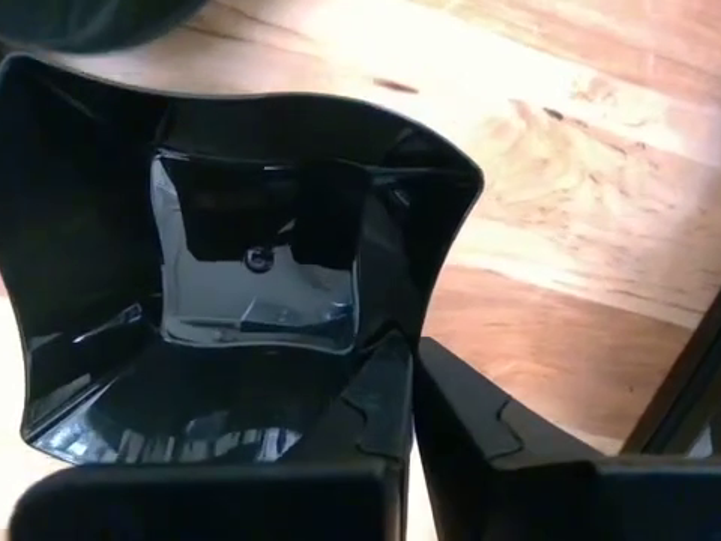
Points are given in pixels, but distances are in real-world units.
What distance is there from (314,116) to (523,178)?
58 mm

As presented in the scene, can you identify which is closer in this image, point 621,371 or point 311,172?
point 311,172

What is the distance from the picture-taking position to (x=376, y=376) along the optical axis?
0.271ft

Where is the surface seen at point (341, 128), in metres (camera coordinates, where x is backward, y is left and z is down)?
(-0.111, 0.004, -0.032)

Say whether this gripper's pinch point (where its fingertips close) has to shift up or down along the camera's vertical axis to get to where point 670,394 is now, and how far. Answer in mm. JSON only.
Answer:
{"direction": "down", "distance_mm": 20}

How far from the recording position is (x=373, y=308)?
128mm

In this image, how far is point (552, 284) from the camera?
0.143 meters

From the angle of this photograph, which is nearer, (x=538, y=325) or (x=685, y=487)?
(x=685, y=487)

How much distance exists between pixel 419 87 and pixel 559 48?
3.4 cm

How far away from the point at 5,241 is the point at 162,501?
0.089 metres

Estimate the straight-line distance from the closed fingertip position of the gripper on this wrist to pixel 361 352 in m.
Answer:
0.026

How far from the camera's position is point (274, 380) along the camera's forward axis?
5.03 inches

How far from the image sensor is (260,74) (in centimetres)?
11.5

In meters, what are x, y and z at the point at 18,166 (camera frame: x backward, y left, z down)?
(-0.098, 0.068, -0.021)

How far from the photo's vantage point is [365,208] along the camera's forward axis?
12.1cm

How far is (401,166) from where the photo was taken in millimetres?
116

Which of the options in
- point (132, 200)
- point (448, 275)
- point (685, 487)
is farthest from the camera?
point (448, 275)

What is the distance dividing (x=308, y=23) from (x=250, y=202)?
0.044 metres

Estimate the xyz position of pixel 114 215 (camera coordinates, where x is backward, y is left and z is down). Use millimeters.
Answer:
(-116, 58, -13)

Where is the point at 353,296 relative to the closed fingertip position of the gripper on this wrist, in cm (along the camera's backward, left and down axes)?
(-2.1, 1.4, -1.2)

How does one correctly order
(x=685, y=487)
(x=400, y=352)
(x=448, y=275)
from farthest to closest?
(x=448, y=275) → (x=400, y=352) → (x=685, y=487)

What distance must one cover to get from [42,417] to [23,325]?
0.071 feet

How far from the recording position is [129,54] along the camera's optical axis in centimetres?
11.1

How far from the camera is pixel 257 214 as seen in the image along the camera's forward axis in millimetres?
122

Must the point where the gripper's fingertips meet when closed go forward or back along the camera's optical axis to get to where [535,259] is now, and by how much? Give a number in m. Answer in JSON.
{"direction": "forward", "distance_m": 0.030}

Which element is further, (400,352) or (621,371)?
(621,371)
